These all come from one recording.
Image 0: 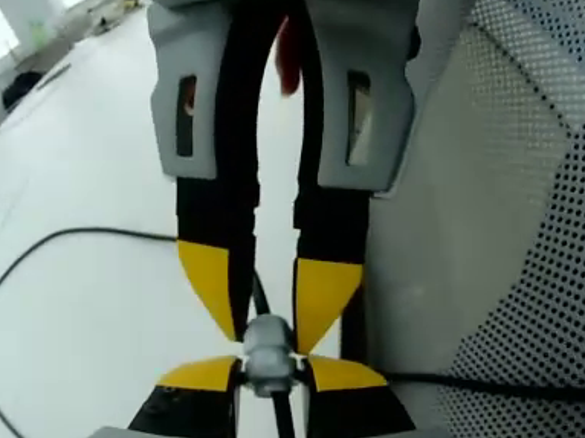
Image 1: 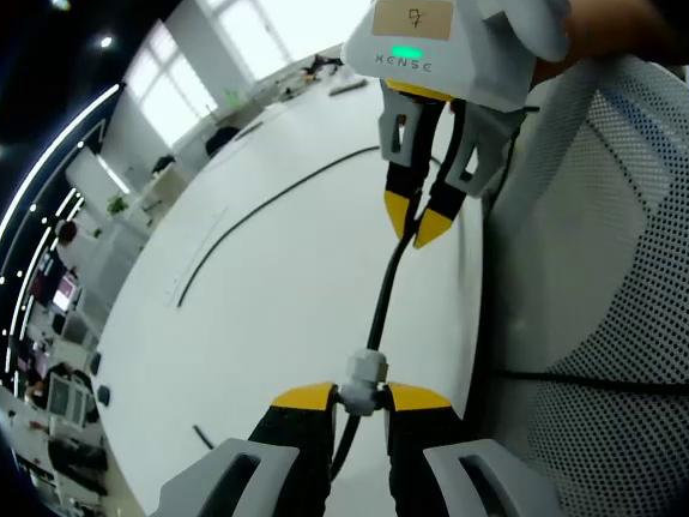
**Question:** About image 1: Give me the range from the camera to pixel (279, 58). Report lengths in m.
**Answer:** The depth is 1.781 m.

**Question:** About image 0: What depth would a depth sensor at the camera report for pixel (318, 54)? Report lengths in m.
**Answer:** Maybe 0.080 m.

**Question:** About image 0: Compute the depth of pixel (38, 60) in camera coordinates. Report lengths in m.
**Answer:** 1.676 m.

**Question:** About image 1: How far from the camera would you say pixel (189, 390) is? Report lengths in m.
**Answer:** I'd estimate 0.291 m.

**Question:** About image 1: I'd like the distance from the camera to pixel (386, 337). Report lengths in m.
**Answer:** It's about 0.234 m away.

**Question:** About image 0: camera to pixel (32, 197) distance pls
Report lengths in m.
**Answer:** Around 0.416 m.

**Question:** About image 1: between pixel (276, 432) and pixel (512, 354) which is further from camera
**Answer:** Pixel (512, 354) is deeper.

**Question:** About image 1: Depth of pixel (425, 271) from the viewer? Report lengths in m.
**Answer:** I'd say 0.259 m.

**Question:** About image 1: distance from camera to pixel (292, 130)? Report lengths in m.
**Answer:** 0.763 m from the camera.

